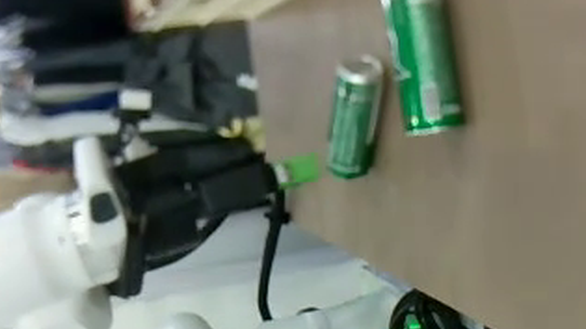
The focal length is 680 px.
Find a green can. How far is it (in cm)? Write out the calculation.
Location: (419, 36)
Edges: (392, 59), (455, 50)
Span in the image = √((455 - 392)² + (59 - 50)²) = 64 px
Real span ≈ 5.2 cm
Depth = focal length · real span / span in the image = 680 · 5.2 / 64 = 55.2 cm
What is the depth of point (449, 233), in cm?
61.5
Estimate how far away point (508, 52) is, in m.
0.48
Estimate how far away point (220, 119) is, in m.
1.54
